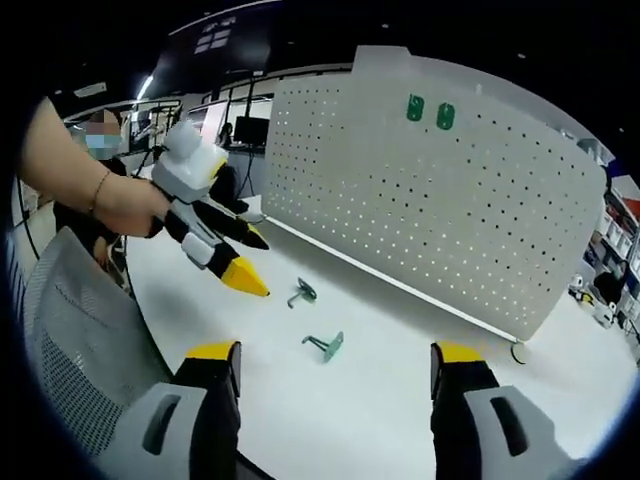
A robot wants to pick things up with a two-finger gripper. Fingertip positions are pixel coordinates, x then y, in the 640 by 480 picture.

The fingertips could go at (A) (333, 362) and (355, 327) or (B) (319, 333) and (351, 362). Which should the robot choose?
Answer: B

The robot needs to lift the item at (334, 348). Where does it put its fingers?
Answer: [[322, 344], [344, 356]]

